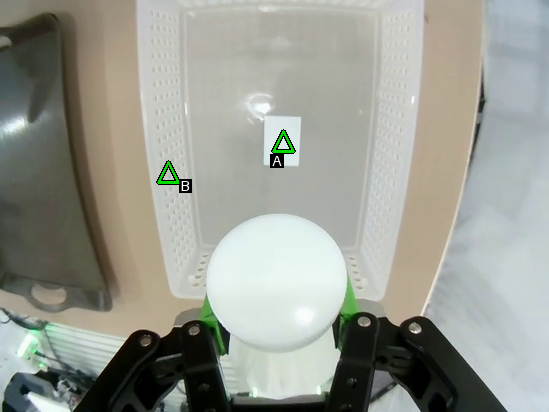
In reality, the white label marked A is 0.035 metres wide.
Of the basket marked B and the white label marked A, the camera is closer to the basket.
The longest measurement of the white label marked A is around 0.050 metres.
